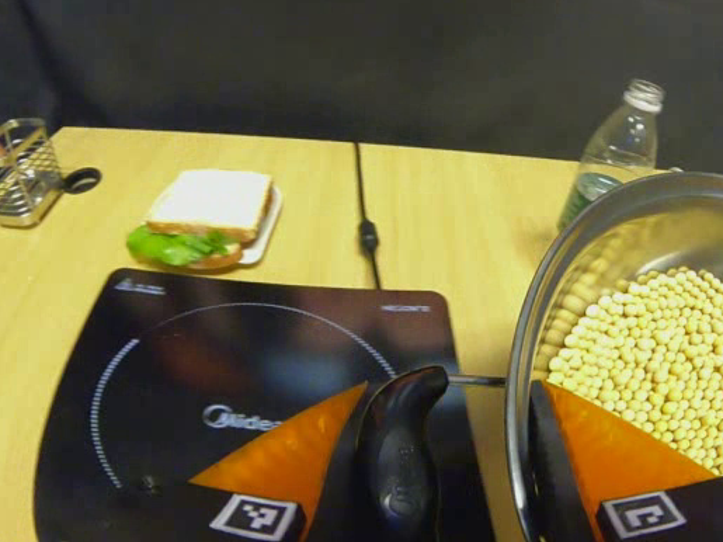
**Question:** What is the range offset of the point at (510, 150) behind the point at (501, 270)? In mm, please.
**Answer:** Along the optical axis, the point at (510, 150) lies beyond the point at (501, 270) by 218 mm.

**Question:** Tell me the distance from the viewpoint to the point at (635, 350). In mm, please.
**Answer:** The distance from the camera to the point at (635, 350) comes out to 188 mm.

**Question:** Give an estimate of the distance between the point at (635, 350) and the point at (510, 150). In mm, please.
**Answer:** The point at (635, 350) and the point at (510, 150) are 561 mm apart.

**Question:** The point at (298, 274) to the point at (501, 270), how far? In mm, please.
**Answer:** The segment joining the point at (298, 274) and the point at (501, 270) has a length of 207 mm.

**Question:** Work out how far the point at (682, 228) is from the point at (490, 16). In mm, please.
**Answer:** The vector from the point at (682, 228) to the point at (490, 16) has a length of 469 mm.

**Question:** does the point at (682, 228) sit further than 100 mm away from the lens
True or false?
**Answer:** True

